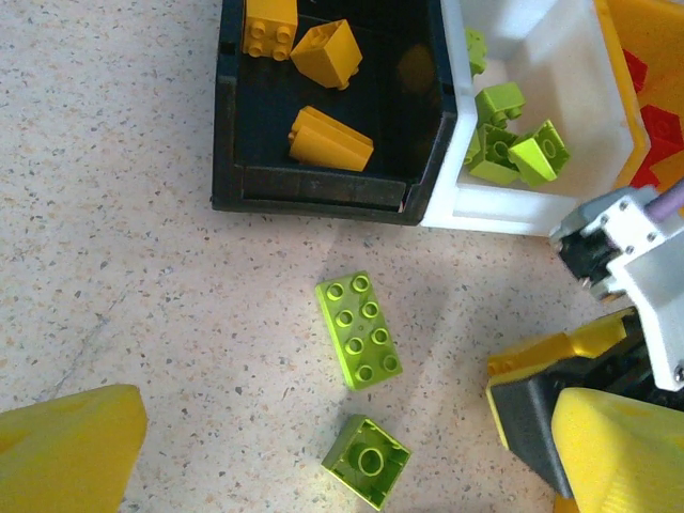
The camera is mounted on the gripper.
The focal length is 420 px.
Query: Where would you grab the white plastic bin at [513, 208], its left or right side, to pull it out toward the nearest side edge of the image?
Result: right
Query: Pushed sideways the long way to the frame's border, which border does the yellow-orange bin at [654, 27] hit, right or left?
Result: left
